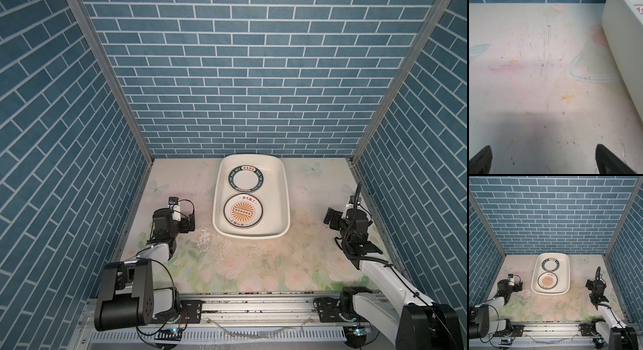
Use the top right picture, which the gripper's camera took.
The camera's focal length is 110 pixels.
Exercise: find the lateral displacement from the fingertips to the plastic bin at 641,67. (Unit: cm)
14.5 cm right.
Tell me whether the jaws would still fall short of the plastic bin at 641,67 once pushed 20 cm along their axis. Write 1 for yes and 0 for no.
0
